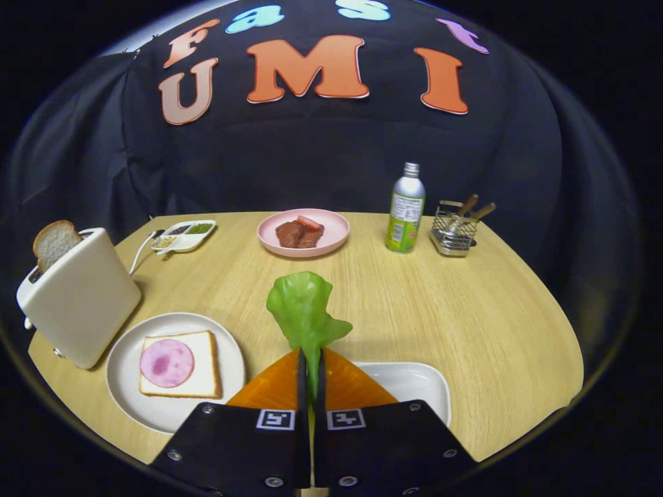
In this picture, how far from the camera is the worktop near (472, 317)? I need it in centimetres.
Estimated at 29 centimetres.

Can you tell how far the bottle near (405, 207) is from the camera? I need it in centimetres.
Looks like 40 centimetres.

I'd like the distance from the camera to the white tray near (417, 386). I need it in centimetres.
18 centimetres.

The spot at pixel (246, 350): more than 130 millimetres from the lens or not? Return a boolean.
true

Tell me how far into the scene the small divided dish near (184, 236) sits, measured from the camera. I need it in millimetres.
Close to 482 millimetres.

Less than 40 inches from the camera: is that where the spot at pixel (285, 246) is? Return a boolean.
true

